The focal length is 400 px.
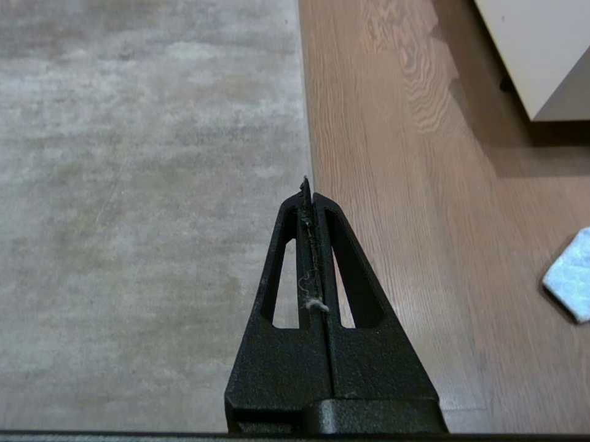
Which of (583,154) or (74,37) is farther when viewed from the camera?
(74,37)

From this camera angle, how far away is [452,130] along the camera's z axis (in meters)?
0.99

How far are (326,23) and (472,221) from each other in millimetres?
732

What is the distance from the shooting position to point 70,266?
30.41 inches

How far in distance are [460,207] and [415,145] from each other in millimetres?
187

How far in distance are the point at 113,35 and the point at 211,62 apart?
314 millimetres

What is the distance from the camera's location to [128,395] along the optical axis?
66.3cm

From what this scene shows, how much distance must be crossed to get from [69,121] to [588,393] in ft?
4.00

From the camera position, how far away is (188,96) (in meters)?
1.01

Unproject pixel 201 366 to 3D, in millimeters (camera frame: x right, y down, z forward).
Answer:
(-164, 257, 686)

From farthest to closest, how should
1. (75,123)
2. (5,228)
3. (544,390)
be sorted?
1. (75,123)
2. (5,228)
3. (544,390)

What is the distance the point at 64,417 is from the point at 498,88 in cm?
123.1

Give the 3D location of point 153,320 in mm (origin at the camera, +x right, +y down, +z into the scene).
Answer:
(-265, 187, 728)

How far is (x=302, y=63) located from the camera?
1093 mm

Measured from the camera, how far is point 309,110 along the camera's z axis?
100.9 centimetres

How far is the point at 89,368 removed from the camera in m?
0.69

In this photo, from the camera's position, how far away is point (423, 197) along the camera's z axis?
0.89 m

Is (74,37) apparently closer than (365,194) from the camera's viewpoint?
No

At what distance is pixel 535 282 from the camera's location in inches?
31.22

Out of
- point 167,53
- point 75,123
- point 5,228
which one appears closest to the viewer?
point 5,228

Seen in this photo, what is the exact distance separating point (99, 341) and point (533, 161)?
1.01 m

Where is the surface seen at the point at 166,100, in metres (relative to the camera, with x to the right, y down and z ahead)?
(-0.329, -0.308, 1.003)

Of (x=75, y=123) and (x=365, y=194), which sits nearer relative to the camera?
(x=365, y=194)
